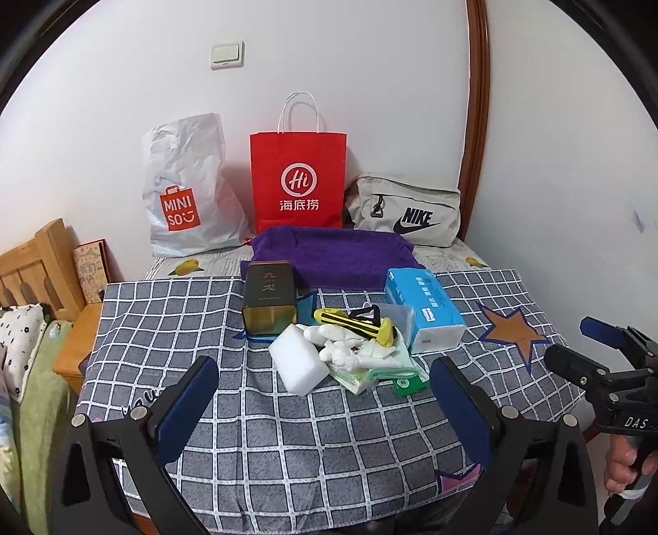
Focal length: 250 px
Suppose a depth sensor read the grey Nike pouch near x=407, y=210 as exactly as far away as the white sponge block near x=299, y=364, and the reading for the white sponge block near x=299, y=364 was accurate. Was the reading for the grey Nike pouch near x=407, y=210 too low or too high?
Too low
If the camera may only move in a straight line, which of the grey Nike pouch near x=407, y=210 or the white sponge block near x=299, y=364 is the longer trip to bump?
The grey Nike pouch
